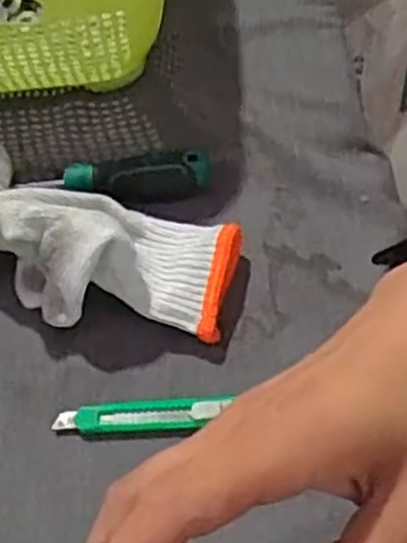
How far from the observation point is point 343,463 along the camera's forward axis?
20.7 cm

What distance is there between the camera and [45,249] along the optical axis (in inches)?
16.07

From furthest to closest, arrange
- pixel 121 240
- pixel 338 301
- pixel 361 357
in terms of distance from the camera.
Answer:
pixel 338 301 → pixel 121 240 → pixel 361 357

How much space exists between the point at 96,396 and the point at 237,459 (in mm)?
226

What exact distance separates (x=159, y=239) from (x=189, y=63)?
0.15 meters

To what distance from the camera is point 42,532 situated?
38.2cm

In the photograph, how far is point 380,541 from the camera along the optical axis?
0.21 metres

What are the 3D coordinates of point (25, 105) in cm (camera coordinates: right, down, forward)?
(-11.8, -10.9, 51.4)

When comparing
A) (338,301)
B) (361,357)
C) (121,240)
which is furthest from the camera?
(338,301)

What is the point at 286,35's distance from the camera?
542 mm

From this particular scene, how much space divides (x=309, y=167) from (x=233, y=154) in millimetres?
48

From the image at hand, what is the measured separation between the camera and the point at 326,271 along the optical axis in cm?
46.0

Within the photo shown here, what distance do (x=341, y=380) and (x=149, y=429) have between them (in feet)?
0.67

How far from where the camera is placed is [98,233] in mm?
403

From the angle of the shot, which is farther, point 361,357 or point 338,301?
point 338,301

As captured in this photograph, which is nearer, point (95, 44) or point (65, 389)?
point (65, 389)

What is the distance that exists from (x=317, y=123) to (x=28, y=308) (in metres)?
0.22

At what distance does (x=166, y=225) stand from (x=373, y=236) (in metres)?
0.12

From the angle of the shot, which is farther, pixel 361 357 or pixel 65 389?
pixel 65 389

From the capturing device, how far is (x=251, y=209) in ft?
1.58

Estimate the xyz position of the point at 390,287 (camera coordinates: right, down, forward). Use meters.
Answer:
(0.063, 0.006, 0.270)

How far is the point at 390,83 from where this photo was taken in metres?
0.92

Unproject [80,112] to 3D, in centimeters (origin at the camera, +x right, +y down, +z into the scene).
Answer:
(-8.1, -10.3, 50.8)
